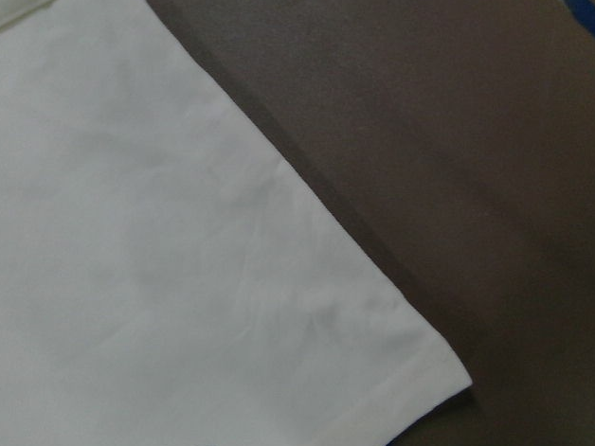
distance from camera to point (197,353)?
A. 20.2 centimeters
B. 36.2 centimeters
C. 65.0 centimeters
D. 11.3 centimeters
A
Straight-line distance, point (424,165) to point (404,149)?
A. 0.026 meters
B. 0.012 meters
B
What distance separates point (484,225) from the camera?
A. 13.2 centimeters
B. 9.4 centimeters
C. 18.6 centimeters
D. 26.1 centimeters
C
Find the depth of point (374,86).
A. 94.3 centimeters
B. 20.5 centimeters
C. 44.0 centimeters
B
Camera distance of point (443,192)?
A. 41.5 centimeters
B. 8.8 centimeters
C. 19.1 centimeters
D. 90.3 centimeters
C
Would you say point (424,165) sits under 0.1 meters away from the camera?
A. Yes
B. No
B
